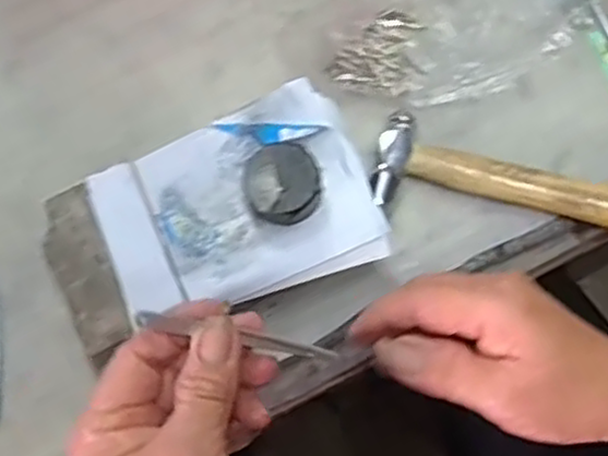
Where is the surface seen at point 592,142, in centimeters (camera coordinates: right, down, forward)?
(16.8, -5.0, 44.5)

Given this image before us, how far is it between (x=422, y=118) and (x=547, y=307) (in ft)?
0.553

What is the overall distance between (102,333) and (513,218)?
0.749 ft

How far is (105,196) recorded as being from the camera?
0.411 meters

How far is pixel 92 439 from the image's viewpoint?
0.294 metres

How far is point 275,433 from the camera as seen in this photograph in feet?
2.412

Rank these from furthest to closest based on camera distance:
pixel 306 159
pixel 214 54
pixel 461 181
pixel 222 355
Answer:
pixel 214 54 → pixel 461 181 → pixel 306 159 → pixel 222 355

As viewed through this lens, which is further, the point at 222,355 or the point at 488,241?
the point at 488,241

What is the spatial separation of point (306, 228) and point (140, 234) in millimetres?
86

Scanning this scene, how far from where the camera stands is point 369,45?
467 millimetres

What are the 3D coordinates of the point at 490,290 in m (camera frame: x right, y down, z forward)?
(0.075, 0.025, 0.310)

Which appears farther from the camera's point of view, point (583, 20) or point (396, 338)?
point (583, 20)

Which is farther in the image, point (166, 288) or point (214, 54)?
point (214, 54)

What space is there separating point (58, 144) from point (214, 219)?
0.416 feet

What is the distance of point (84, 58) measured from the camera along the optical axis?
0.481m

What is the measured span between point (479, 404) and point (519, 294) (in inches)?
1.85

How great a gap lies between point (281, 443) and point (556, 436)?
0.462m

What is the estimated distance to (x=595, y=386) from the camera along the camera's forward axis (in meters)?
0.304

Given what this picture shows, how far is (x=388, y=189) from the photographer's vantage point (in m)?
0.429

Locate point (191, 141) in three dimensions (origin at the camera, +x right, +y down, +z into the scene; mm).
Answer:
(-60, -46, 416)

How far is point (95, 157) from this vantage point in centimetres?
46.2

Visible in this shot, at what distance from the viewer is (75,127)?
469 millimetres

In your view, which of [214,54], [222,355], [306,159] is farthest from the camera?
[214,54]
